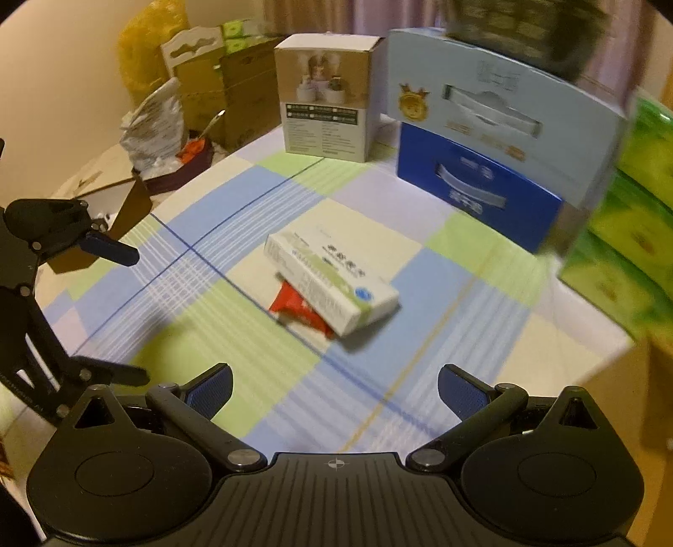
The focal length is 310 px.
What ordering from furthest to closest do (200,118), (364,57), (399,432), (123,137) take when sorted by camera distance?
(200,118) → (123,137) → (364,57) → (399,432)

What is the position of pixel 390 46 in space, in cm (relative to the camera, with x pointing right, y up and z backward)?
(6.5, 28.7, -28.6)

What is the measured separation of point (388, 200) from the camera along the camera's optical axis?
1.312 feet

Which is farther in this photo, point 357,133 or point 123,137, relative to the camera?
point 123,137

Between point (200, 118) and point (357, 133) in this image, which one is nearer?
point (357, 133)

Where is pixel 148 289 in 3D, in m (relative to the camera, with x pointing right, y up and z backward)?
(-0.219, 0.001, -0.324)

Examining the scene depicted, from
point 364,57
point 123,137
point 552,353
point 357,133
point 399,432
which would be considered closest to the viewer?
point 399,432

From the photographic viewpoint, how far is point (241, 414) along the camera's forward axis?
247 mm

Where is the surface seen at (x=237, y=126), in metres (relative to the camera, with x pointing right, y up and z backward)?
(-0.356, 0.597, -1.000)

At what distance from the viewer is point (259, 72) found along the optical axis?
94.1 cm

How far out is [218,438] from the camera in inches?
2.42

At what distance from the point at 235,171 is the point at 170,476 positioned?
478 mm

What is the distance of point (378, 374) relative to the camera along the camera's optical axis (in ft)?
0.877

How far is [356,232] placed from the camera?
36.6cm

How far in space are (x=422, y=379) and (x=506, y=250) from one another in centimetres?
20.2

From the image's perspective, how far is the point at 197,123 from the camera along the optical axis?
0.990m

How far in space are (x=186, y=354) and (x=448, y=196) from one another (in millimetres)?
366

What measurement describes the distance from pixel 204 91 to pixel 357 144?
83.6 centimetres

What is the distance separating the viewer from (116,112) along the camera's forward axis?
41.56 inches

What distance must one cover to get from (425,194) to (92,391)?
1.392 feet

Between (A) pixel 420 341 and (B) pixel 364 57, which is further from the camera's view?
(B) pixel 364 57

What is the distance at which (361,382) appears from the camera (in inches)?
10.39

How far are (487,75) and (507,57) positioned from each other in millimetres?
32
